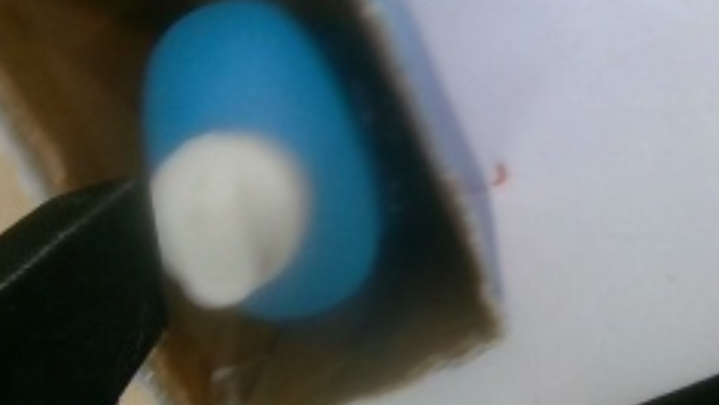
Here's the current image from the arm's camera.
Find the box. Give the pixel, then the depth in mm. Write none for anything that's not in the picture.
column 50, row 7, 206 millimetres
